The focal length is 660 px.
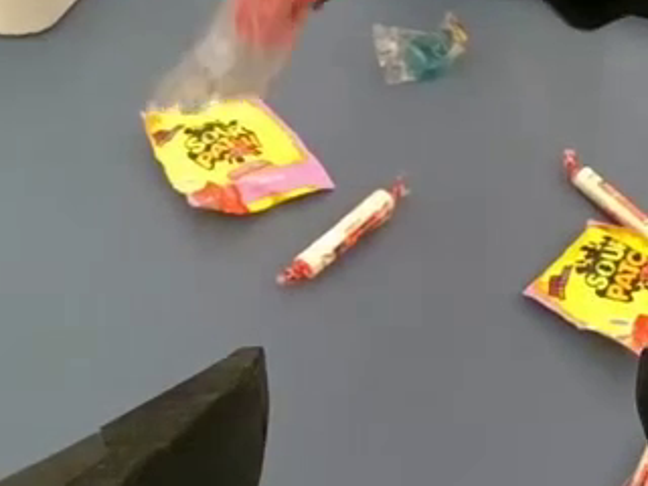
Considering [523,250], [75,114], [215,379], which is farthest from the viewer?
[75,114]

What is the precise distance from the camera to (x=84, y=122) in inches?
14.10

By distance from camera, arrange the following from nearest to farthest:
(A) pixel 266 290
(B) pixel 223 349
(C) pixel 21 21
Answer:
(B) pixel 223 349
(A) pixel 266 290
(C) pixel 21 21

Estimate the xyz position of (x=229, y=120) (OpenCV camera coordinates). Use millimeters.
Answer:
(-48, -64, 356)

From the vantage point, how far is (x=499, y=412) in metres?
0.265

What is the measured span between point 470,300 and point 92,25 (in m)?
0.282

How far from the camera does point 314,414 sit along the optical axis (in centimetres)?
25.9

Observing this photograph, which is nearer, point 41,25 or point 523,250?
point 523,250

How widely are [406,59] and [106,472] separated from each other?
38.0 centimetres

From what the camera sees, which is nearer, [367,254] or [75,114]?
[367,254]

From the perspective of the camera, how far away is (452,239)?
0.327 metres

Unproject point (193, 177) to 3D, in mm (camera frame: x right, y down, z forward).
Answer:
(-62, -31, 326)

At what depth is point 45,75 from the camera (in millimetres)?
380

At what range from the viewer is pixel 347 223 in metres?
0.312

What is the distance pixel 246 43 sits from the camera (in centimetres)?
13.8

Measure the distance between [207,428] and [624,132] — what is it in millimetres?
388

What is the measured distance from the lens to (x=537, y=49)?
0.450 m

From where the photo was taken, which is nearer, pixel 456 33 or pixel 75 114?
pixel 75 114

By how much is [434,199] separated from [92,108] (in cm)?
18.8

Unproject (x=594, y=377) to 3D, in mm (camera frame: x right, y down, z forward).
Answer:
(121, 60, 279)

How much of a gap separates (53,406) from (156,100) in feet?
0.606

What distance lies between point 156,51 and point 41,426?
0.238 metres

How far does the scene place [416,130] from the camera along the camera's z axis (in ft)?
1.244
